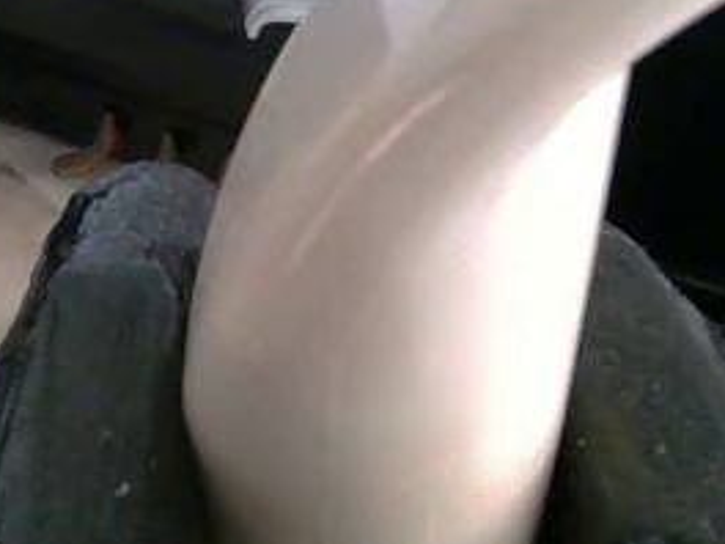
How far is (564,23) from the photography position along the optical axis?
65 mm

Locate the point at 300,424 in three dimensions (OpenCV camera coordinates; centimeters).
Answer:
(-0.3, 0.8, 5.9)

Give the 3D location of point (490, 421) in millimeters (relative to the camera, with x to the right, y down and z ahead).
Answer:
(6, 8, 61)

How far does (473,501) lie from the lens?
2.48 inches

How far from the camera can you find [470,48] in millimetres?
64

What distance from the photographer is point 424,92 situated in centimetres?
6.2

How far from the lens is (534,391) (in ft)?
0.20

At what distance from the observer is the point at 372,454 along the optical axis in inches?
2.34

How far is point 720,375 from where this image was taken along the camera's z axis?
68 millimetres

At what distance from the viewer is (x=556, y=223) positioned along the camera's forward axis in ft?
0.20

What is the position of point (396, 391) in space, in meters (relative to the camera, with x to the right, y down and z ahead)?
(0.002, 0.006, 0.058)

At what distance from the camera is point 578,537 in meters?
0.07
